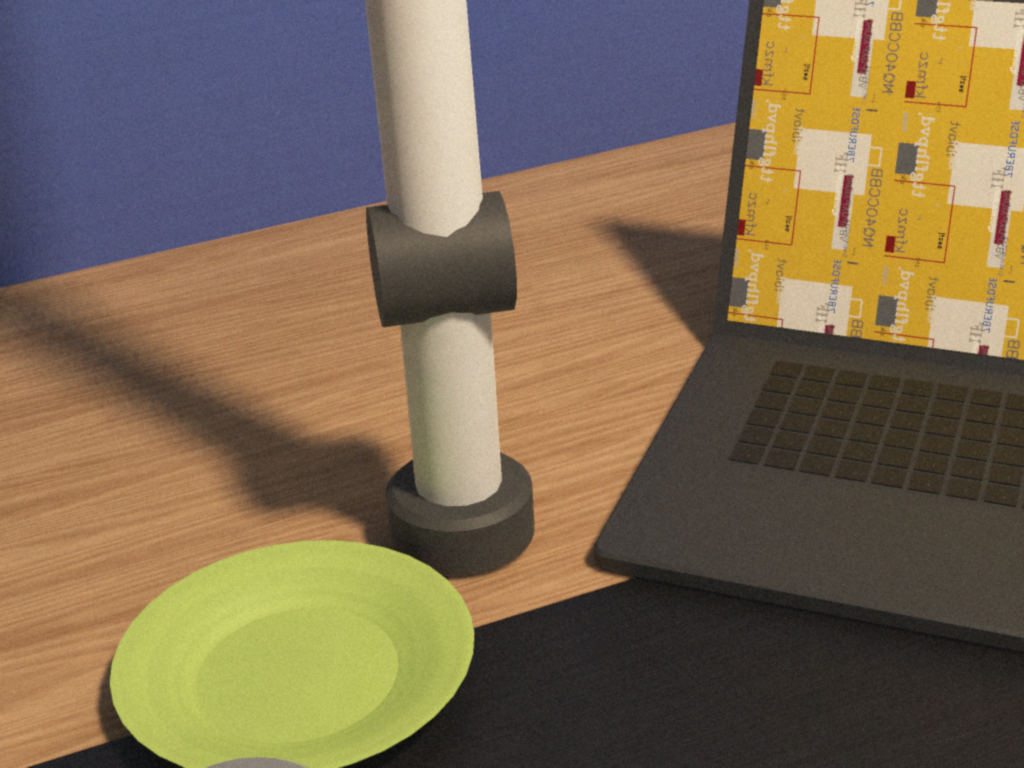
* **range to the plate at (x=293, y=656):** 73.4 centimetres
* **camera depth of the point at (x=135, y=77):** 107.4 centimetres
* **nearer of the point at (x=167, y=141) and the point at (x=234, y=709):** the point at (x=234, y=709)
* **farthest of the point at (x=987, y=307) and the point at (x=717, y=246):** the point at (x=717, y=246)
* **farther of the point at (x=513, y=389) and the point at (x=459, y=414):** the point at (x=513, y=389)
